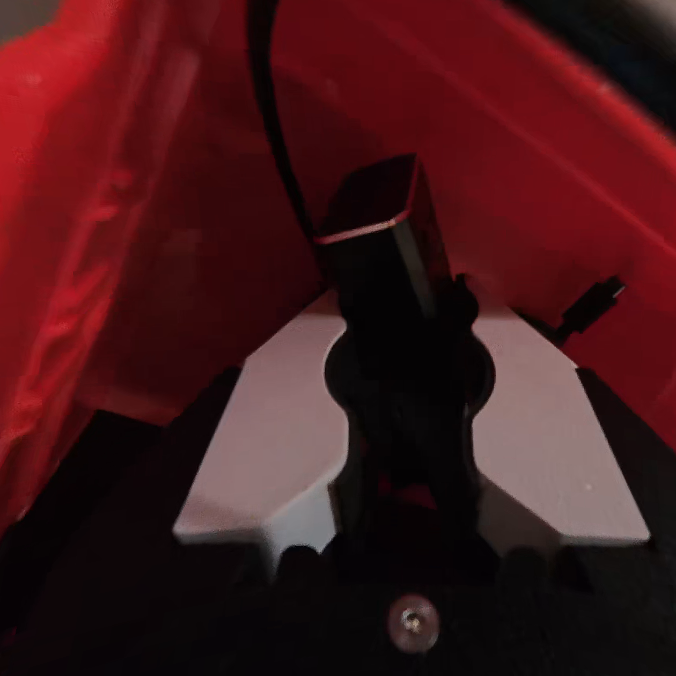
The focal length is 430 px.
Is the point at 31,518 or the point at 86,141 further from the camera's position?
the point at 31,518

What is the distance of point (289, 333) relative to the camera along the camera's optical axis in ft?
0.352

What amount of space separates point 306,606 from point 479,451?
0.036 meters

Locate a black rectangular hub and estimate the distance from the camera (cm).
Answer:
(383, 215), 9.9 cm

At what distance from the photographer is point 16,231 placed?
0.060 m

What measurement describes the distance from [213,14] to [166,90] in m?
0.032

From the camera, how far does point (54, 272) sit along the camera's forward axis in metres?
0.077

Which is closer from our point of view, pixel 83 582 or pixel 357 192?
pixel 83 582

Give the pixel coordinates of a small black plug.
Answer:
[593,302]

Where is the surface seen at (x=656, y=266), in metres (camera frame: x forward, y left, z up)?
(0.130, -0.108, 0.024)

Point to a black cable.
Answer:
(262, 46)

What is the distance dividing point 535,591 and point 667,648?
0.014m

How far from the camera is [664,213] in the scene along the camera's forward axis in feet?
0.302

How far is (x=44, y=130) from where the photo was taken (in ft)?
0.176

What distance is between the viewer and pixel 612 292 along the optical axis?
0.568 feet

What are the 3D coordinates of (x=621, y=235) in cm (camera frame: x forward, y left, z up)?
(12.1, -8.9, 3.2)

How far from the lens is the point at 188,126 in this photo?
13.9cm

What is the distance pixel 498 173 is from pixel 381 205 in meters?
0.053

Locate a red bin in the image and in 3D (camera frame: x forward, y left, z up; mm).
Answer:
(562,198), at (120, -69, 43)

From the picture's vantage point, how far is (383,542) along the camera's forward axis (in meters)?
0.195

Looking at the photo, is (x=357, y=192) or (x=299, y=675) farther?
(x=357, y=192)
